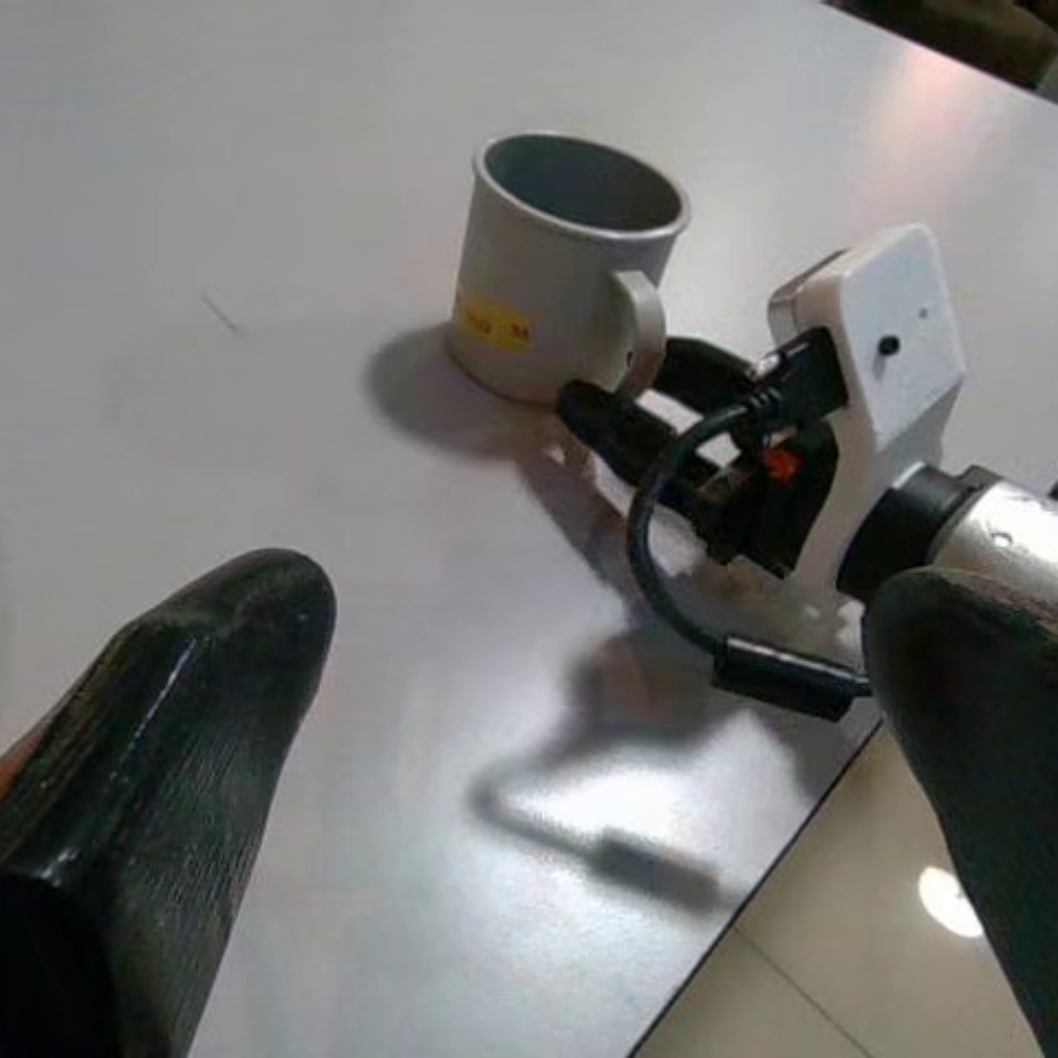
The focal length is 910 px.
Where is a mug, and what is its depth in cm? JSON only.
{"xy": [558, 265], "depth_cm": 31.1}
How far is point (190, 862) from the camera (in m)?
0.069
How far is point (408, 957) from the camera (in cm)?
20.7
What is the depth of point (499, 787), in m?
0.241
